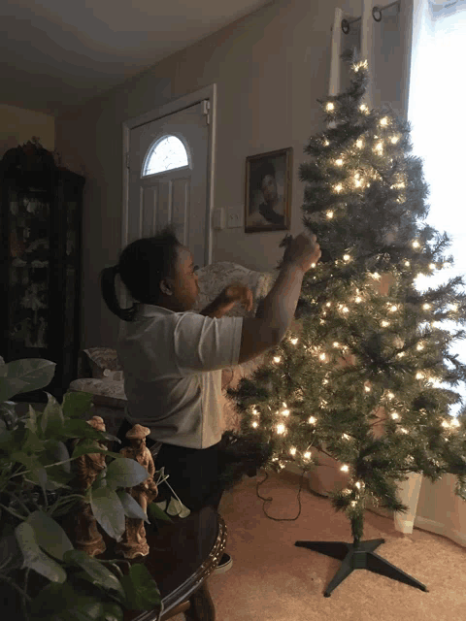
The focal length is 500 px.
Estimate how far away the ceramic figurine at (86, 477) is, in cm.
73.9
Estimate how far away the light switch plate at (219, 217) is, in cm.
319.7
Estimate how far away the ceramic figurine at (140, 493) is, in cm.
76.7
